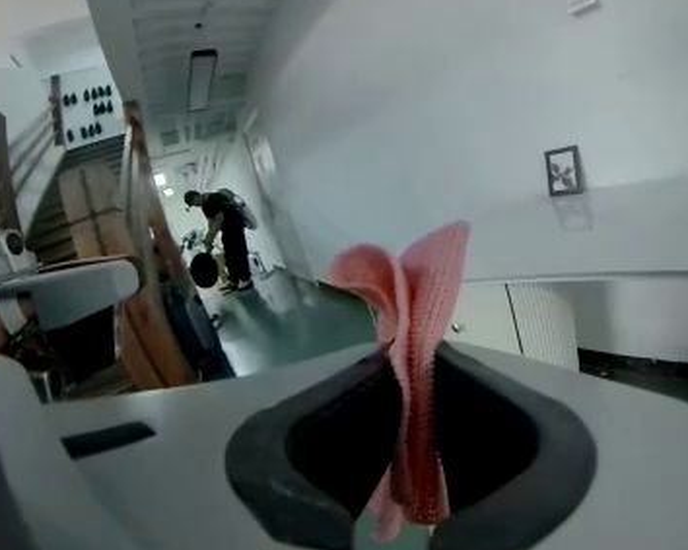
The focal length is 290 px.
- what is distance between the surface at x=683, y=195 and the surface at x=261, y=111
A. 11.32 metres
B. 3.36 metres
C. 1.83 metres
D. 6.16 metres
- B
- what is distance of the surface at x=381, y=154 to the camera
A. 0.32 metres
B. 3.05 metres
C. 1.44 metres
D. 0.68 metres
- C
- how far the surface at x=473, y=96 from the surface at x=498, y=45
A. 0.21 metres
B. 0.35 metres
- A
